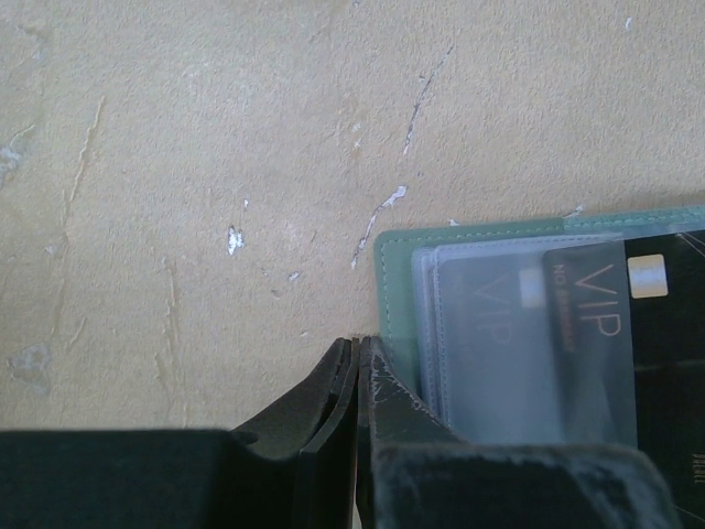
Question: Give me the depth of the spot at pixel x=662, y=472.
Answer: Its depth is about 12.4 centimetres.

Question: Which would the camera see as farther away: the spot at pixel x=122, y=138 or the spot at pixel x=619, y=396?
Answer: The spot at pixel x=122, y=138 is farther.

Question: Checking: how far is the spot at pixel x=421, y=241 from my camera right now?
Answer: 14.8 centimetres.

Question: Pick the farther one: the spot at pixel x=8, y=193 or the spot at pixel x=551, y=283.
Answer: Probably the spot at pixel x=8, y=193.

Question: How far from the camera would you say the spot at pixel x=599, y=219 is?
Answer: The depth is 13.9 centimetres.

Question: what's the real distance the spot at pixel x=551, y=283 to the spot at pixel x=421, y=241
Answer: About 4.1 centimetres apart.

